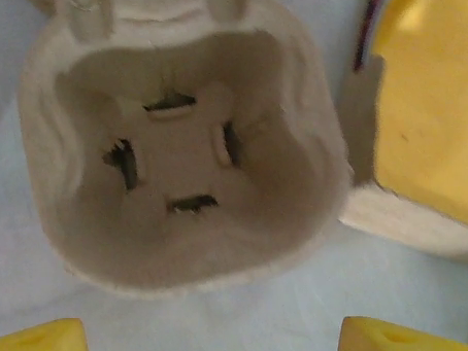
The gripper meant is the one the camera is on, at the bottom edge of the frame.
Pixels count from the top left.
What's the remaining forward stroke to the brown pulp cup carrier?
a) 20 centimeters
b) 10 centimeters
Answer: b
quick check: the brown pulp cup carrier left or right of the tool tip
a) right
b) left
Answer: b
